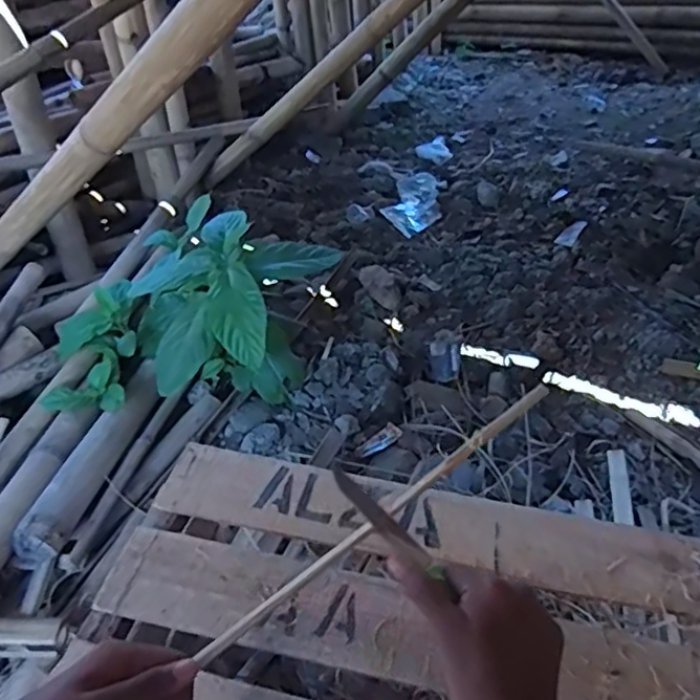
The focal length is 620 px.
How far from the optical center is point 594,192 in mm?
2223

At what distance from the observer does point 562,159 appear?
2483mm

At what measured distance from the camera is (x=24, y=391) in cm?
127.2

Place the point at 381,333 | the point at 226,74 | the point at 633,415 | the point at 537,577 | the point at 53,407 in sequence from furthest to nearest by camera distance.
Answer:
the point at 226,74 > the point at 381,333 > the point at 633,415 > the point at 53,407 > the point at 537,577

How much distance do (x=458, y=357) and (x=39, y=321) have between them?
1.00 m

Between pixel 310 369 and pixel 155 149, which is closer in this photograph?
pixel 310 369

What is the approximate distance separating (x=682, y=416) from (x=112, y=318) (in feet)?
4.04

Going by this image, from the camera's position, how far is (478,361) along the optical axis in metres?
1.50

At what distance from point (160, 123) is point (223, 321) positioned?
35.88 inches

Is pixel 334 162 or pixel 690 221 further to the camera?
pixel 334 162

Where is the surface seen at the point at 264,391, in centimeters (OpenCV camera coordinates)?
(-17.6, 8.5, 126.8)

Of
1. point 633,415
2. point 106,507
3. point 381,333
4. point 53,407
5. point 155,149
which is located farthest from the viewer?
point 155,149

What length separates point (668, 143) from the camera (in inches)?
99.82

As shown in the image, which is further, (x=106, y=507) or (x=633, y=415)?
(x=633, y=415)

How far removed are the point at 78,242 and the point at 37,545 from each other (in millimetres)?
961

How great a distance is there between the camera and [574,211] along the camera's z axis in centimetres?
209.8

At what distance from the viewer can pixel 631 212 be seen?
202.1 centimetres

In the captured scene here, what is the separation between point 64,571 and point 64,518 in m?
0.09

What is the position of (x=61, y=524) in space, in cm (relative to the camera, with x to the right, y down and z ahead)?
(-46.0, 27.8, 98.1)

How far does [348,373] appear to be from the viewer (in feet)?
4.90

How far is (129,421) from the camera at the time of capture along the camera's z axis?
1.19 metres

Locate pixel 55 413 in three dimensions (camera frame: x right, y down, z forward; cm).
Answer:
(-56.2, 12.1, 117.3)

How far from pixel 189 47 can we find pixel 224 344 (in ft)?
1.80
